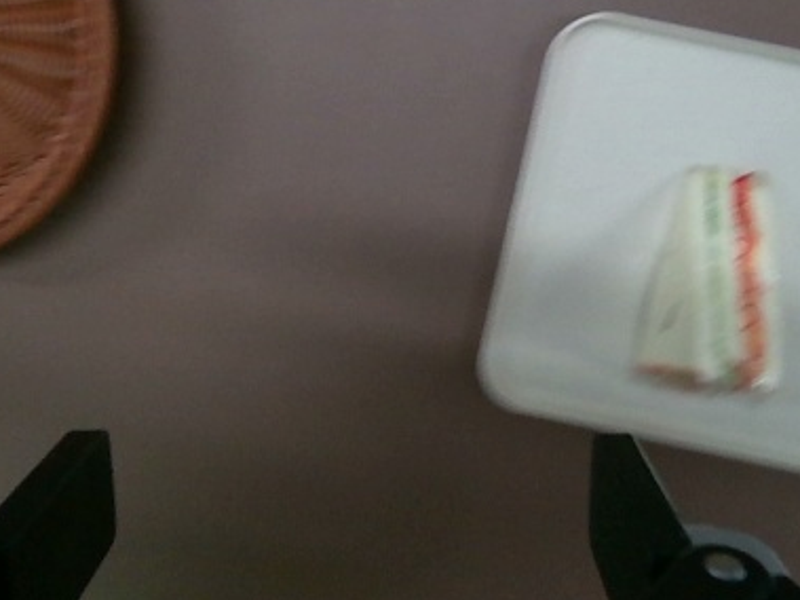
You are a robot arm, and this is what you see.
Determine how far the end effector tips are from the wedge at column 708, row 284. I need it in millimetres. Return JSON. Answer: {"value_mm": 382}
